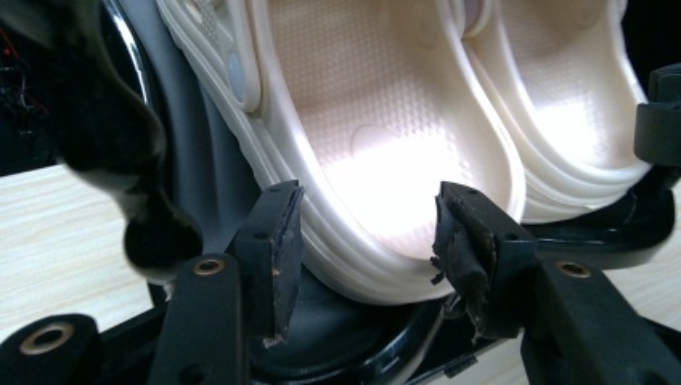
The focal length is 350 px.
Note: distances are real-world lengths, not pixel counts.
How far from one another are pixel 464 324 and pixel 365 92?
0.573ft

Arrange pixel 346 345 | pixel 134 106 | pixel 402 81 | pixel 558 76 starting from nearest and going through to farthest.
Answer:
pixel 134 106
pixel 346 345
pixel 402 81
pixel 558 76

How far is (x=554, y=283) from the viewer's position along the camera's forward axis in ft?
0.209

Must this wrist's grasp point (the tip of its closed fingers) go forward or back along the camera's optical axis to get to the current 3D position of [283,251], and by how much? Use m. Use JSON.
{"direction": "back", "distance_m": 0.034}

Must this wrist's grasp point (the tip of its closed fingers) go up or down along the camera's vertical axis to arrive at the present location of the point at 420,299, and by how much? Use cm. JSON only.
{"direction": "down", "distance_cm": 3.3}

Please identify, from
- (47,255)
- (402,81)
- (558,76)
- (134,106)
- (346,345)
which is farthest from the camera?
(47,255)

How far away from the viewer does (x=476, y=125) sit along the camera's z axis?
14.7 centimetres

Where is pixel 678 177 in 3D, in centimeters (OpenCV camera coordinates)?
(18.9, -0.9, 19.4)

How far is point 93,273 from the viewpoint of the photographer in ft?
0.912

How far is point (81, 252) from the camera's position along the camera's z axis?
29.3 cm

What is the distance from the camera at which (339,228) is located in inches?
4.45

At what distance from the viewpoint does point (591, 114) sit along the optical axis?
0.563 ft

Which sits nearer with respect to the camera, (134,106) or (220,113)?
(134,106)

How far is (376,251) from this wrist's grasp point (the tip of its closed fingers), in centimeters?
1.2

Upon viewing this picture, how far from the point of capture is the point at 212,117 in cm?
17.0

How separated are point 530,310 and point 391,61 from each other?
12.1cm

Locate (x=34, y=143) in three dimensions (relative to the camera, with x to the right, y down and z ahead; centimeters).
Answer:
(-109.5, -17.6, 123.6)

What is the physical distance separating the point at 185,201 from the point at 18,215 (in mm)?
287

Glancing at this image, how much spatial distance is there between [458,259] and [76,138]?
0.259ft

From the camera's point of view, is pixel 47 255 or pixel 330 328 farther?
pixel 47 255

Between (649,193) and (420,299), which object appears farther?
(649,193)

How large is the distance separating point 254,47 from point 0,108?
1524 millimetres

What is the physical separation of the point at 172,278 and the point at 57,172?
1.327 feet

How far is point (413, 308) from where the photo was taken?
13.8 cm

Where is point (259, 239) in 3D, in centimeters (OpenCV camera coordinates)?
(-1.7, 1.0, 7.2)

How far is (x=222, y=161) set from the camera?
0.164 m

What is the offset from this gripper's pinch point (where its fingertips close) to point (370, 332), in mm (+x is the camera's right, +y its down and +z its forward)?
(2, 47, 23)
